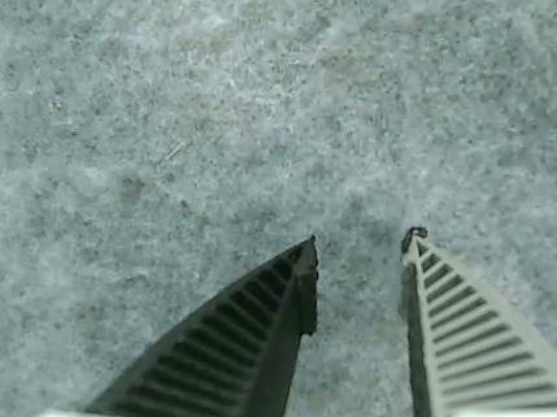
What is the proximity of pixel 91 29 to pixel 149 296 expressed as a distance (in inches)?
2.55

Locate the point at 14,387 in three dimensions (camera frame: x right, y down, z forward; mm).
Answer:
(-60, 41, 144)

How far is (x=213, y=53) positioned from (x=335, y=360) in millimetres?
75

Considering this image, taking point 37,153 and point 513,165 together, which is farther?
point 37,153

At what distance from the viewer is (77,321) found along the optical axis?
0.141m

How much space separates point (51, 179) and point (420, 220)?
86mm

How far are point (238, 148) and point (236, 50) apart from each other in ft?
0.076

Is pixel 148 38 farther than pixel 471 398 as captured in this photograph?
Yes

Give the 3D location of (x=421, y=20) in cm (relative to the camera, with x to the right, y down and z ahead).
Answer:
(3.2, -4.2, 12.7)

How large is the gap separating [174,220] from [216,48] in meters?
0.041

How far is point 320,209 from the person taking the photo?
13.1 cm

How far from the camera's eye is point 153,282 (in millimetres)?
138

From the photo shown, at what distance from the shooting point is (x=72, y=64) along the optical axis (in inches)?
5.63

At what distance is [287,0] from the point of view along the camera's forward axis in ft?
0.436

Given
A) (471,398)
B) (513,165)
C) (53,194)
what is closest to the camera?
(471,398)

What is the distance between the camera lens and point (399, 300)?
0.127 m

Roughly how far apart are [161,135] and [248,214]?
28 millimetres

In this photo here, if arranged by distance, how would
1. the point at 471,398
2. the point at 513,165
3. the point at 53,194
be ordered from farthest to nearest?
the point at 53,194 → the point at 513,165 → the point at 471,398

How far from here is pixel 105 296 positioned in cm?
14.0

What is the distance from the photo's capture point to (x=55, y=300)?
0.142 m

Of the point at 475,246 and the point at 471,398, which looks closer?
the point at 471,398

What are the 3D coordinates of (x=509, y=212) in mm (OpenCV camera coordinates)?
(50, 1, 123)

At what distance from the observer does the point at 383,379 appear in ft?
0.421
